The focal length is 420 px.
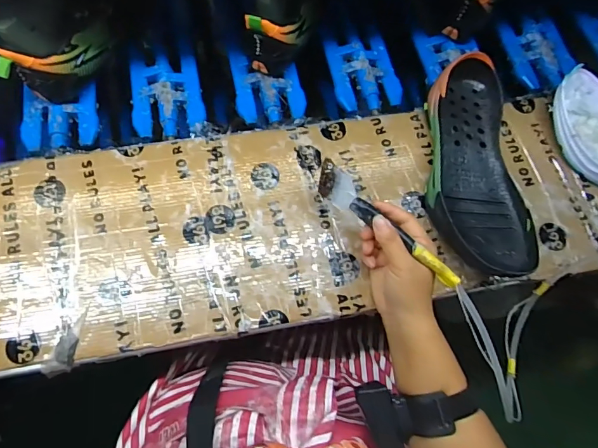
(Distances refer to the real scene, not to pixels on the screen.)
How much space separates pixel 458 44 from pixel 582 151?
228 mm

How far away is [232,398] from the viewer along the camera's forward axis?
17.58 inches

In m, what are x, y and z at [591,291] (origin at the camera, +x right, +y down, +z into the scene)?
(0.464, 0.107, 0.726)

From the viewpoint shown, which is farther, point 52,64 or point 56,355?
point 52,64

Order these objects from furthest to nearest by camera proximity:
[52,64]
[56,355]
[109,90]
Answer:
[109,90], [52,64], [56,355]

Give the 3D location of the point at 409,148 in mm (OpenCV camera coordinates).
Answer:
(138, -96, 544)

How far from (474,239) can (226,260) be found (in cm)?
28.3

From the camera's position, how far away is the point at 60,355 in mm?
412

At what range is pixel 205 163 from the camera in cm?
49.2

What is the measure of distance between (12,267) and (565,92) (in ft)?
2.252

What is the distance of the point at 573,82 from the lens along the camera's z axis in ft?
1.825

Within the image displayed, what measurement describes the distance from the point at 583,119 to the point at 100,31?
0.628m

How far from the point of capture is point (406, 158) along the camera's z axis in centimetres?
53.8

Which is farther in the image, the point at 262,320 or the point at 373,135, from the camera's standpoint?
the point at 373,135

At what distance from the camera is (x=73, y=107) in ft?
1.721

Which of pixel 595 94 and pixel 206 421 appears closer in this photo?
pixel 206 421

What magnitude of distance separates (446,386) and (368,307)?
106 millimetres

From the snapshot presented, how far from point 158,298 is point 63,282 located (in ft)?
0.338

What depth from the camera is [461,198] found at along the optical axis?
20.53 inches

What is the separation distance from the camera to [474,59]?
0.536 m

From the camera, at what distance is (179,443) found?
42.0 centimetres

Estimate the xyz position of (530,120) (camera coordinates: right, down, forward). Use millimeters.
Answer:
(306, -139, 587)

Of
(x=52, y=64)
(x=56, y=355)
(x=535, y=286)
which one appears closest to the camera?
(x=56, y=355)
